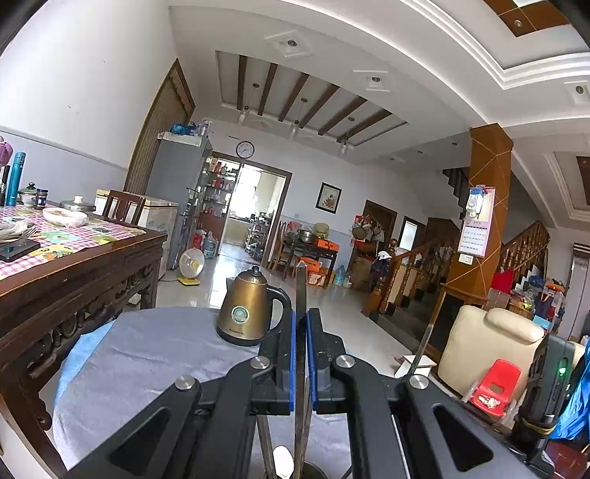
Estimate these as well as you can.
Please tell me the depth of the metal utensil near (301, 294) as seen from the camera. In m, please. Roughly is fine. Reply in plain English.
The metal utensil near (301, 294) lies at roughly 0.12 m from the camera.
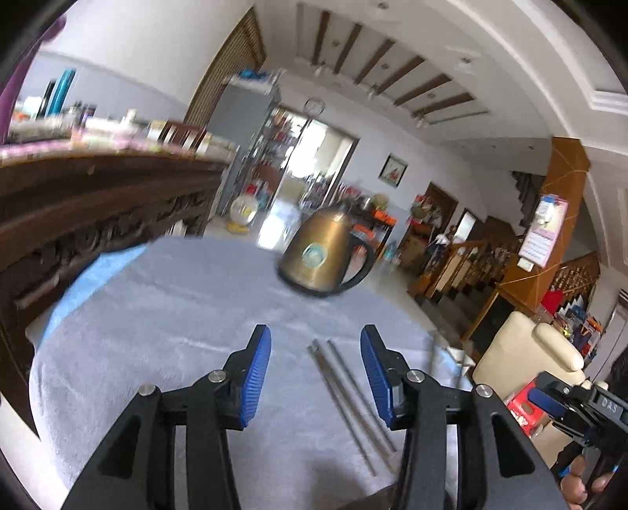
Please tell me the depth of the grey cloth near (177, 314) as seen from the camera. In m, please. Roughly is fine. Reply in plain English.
The grey cloth near (177, 314) lies at roughly 0.32 m from the camera.
